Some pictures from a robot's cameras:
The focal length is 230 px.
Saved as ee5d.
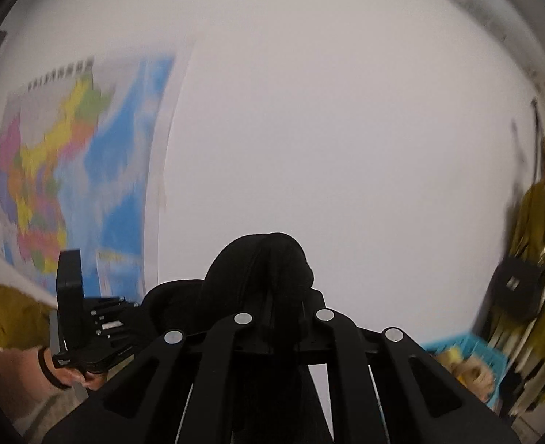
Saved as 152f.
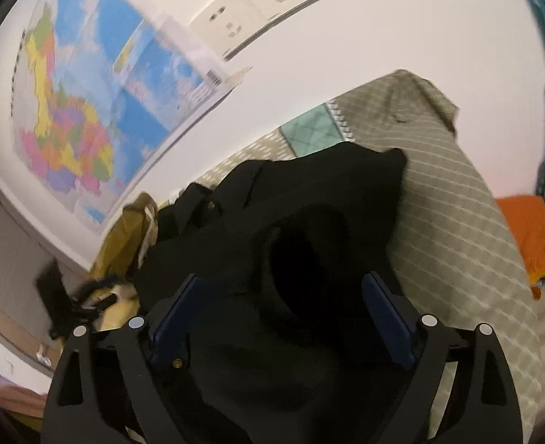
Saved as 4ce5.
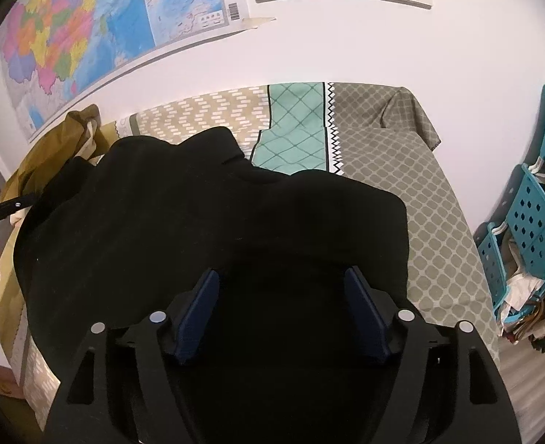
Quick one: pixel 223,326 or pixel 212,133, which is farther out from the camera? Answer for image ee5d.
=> pixel 212,133
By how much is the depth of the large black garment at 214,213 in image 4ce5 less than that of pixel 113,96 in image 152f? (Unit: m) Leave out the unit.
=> 0.165
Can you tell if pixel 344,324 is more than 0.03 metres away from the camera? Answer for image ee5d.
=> Yes.
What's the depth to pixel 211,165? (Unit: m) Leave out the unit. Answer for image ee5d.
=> 0.377
